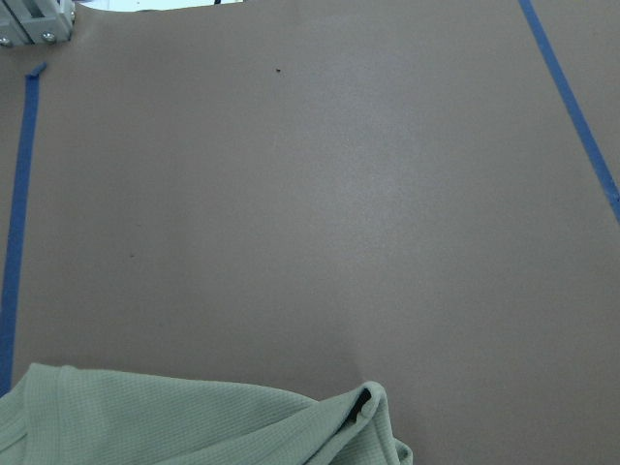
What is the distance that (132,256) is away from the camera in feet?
0.939

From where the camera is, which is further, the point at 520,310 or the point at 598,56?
the point at 598,56

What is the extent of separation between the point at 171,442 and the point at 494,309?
202 mm

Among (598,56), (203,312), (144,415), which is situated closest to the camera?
(144,415)

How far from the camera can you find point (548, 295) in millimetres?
279

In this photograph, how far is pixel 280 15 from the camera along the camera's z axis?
372mm

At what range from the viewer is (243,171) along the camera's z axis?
312 mm

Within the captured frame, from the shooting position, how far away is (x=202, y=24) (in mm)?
367

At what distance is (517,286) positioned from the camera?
281 millimetres

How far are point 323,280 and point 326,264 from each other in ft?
0.035

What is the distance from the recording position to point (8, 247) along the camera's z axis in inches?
11.29

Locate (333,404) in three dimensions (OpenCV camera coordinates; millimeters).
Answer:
(13, 97, 249)

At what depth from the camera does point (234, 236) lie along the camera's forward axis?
0.291 metres

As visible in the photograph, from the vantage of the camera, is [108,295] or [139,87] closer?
[108,295]

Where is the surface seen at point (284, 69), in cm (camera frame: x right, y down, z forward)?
(-2.1, -12.6, 34.9)

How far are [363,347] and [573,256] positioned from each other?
150 mm

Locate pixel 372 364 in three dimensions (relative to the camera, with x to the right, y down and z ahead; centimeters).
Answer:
(3.6, 7.8, 26.1)

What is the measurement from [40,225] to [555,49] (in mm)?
407

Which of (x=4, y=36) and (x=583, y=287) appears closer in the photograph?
(x=583, y=287)

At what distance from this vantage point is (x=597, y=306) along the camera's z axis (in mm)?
276

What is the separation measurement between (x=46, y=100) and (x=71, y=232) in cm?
11.6

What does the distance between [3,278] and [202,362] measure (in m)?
0.139

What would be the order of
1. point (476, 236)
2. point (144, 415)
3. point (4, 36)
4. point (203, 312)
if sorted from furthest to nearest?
1. point (4, 36)
2. point (476, 236)
3. point (203, 312)
4. point (144, 415)
